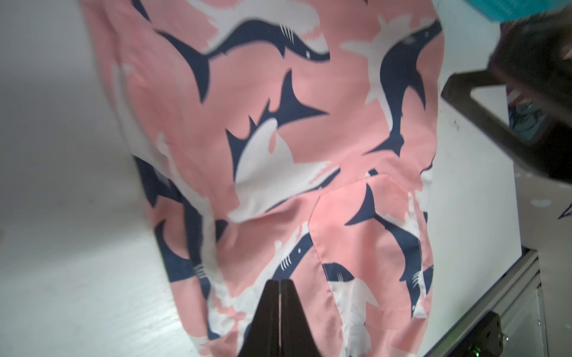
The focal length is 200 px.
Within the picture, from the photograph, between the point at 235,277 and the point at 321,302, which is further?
the point at 321,302

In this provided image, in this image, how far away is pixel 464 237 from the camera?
0.319 m

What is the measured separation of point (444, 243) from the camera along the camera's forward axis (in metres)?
0.297

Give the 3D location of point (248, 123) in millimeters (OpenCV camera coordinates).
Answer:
(-25, -36, 148)

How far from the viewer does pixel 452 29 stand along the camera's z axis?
0.984 ft

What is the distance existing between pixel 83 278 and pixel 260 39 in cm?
19.5

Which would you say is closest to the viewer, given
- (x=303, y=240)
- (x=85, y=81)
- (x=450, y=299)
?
(x=85, y=81)

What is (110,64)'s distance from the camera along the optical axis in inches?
5.14

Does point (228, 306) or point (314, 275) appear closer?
point (228, 306)

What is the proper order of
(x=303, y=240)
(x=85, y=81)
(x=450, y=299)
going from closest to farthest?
1. (x=85, y=81)
2. (x=303, y=240)
3. (x=450, y=299)

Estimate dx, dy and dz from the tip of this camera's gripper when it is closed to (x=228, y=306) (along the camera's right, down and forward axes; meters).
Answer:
(-0.040, 0.039, 0.050)

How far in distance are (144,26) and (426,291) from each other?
0.310m

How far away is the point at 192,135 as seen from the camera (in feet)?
0.461

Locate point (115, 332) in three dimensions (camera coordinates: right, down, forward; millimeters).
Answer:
(-112, 98, 133)

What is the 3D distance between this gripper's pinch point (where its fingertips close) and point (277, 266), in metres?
0.070

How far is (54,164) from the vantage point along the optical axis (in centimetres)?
12.1

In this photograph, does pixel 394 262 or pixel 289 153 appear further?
pixel 394 262

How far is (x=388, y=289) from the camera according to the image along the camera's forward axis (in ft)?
0.625

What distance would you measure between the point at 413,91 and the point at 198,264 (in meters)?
0.222

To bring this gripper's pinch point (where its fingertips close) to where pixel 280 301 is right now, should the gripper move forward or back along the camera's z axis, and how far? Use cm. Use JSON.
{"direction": "back", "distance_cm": 1.8}

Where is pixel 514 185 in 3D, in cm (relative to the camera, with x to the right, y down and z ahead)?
(45.9, 1.9, 39.7)

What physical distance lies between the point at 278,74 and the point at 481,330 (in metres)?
0.482

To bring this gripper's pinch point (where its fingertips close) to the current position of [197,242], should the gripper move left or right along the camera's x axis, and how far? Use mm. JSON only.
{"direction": "left", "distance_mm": 60}

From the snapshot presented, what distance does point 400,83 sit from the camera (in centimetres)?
17.6

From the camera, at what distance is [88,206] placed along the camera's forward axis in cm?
12.7

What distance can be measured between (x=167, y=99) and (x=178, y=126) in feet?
0.058

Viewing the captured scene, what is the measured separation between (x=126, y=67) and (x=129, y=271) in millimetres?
126
